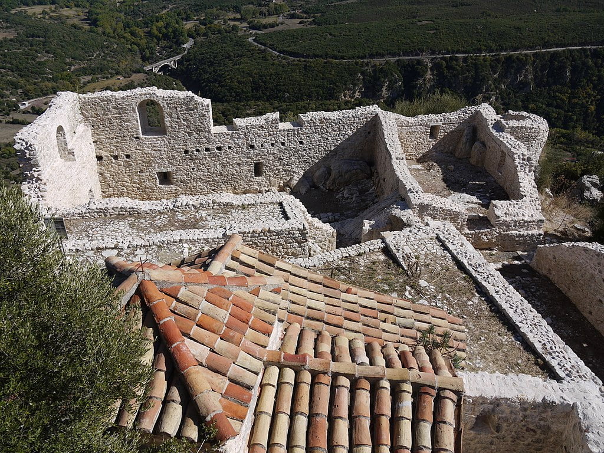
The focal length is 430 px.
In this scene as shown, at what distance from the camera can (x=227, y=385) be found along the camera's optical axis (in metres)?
3.62

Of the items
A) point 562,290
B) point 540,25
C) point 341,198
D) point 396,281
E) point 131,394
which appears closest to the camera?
point 131,394

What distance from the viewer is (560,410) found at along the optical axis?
496 centimetres

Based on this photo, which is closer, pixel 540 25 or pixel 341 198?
pixel 341 198

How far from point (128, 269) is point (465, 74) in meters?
47.2

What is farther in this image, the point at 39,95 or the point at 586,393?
the point at 39,95

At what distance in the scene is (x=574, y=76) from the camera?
140ft

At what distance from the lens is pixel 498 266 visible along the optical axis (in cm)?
1019

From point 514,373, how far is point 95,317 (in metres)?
5.15

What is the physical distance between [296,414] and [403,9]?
72691 millimetres

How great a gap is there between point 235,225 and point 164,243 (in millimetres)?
1595

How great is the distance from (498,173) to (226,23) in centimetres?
7575

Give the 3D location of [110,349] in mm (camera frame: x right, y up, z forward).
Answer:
(-1499, -963, 3406)

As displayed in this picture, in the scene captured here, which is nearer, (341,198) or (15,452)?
(15,452)

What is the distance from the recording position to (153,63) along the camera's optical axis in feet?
192

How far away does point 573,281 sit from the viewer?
8602 mm

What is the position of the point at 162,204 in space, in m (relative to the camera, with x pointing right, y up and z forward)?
(-3.32, 0.53, 10.34)

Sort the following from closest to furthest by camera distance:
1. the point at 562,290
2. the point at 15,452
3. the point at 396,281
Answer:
the point at 15,452, the point at 396,281, the point at 562,290

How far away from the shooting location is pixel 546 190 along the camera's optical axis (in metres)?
14.5

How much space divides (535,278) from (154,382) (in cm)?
881

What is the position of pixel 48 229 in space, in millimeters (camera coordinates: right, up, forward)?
(-2478, -32, 4254)

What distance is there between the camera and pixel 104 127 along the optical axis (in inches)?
541

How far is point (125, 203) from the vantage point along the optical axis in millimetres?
10258
